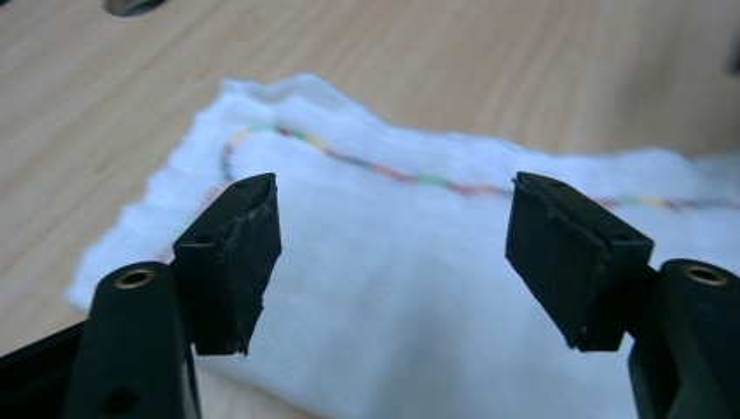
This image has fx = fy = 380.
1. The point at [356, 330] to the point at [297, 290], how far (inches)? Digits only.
1.2
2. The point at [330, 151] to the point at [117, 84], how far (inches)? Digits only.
5.7
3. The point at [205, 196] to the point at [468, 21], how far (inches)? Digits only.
7.5
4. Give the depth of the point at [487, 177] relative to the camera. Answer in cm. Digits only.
18.0
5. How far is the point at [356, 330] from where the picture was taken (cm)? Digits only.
14.9
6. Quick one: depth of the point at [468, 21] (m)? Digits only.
0.238
